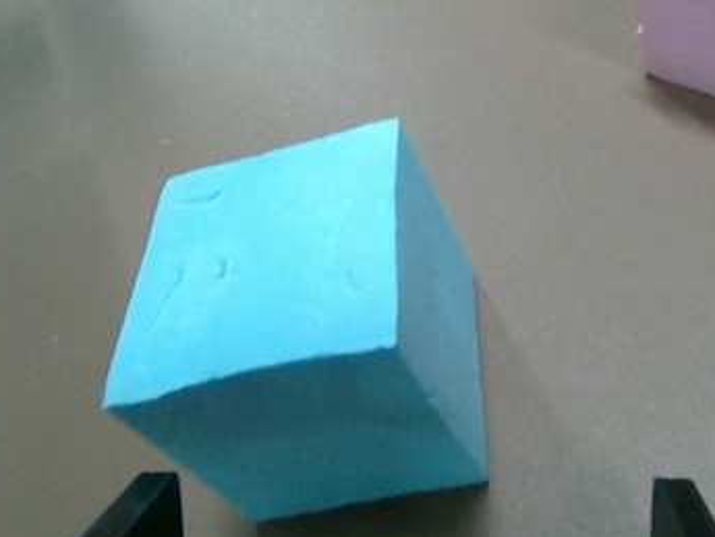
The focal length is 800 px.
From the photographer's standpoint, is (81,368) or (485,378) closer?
(485,378)

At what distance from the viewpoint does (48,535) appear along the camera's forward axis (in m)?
0.228

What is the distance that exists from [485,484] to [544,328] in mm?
43

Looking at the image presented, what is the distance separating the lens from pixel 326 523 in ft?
0.646

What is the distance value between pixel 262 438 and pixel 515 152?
0.410 feet

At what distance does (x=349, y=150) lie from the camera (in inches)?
6.98

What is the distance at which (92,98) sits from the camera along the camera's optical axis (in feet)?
1.204

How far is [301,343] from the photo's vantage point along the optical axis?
0.489 feet

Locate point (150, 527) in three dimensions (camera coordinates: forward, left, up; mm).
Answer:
(146, 34, -44)

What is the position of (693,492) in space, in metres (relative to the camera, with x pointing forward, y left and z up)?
(0.136, -0.058, -0.039)

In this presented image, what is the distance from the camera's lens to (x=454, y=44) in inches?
11.55

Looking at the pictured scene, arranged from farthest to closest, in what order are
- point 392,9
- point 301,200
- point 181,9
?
point 181,9 → point 392,9 → point 301,200

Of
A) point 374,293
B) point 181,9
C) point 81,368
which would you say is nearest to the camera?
point 374,293

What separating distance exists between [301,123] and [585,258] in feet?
0.424

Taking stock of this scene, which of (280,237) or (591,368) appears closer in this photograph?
(280,237)

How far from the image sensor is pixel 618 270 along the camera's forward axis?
0.673 ft

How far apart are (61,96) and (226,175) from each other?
0.735 feet

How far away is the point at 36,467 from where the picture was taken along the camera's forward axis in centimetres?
24.5

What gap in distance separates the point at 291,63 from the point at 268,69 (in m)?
0.010

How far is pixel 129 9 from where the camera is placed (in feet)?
1.348

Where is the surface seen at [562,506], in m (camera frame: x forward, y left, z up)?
(0.175, -0.045, -0.052)

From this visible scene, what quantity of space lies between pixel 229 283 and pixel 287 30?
0.206 m

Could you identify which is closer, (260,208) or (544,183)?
(260,208)
